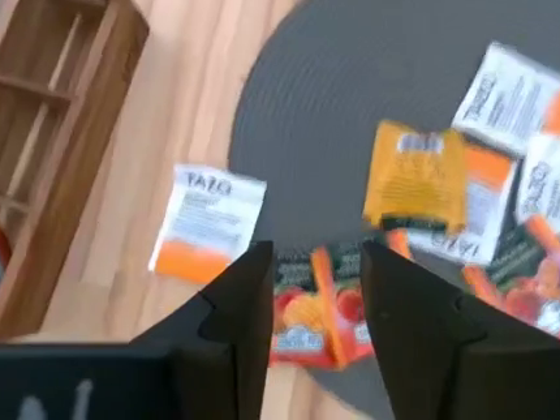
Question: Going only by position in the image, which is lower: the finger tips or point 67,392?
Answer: point 67,392

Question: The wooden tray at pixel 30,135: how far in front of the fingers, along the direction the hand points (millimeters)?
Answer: 208

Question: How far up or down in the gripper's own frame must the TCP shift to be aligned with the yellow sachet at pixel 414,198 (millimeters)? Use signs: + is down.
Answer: 49

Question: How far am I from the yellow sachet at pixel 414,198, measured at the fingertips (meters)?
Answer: 0.195

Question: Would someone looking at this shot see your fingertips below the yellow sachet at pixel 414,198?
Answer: yes

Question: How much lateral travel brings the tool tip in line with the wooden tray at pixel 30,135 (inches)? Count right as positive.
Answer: -7.7

